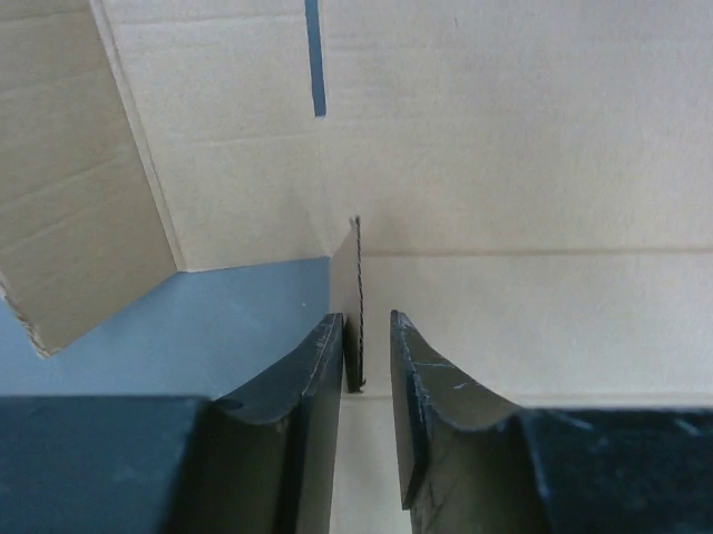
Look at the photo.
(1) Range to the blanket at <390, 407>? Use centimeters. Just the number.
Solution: blanket not visible
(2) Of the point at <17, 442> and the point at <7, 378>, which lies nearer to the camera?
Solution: point at <17, 442>
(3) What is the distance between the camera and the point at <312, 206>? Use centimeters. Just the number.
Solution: 17.4
